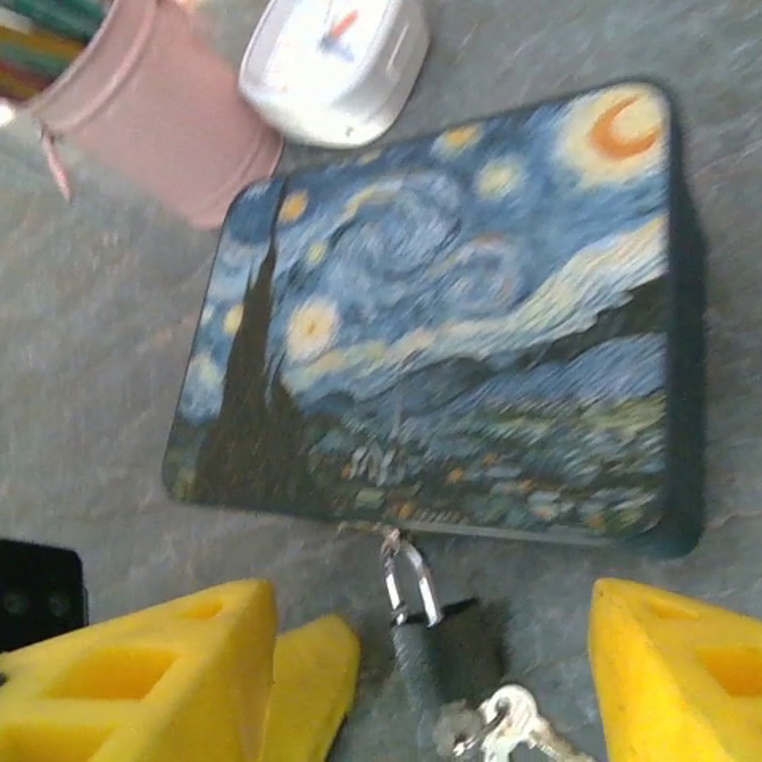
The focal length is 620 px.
In the tool frame, what's the up-or-down component of the offset to the key located at (523,726) from the tool axis? Answer: 11.9 cm down
Estimate the distance between the fingertips and the padlock located at (445,643). Answer: Around 12.4 cm
Give the horizontal offset in the image from the fingertips to the key located at (523,726). Answer: 2.9 cm to the right
how far in front of the tool tip is the key located at (523,726), along the approach Answer: Around 6.3 cm
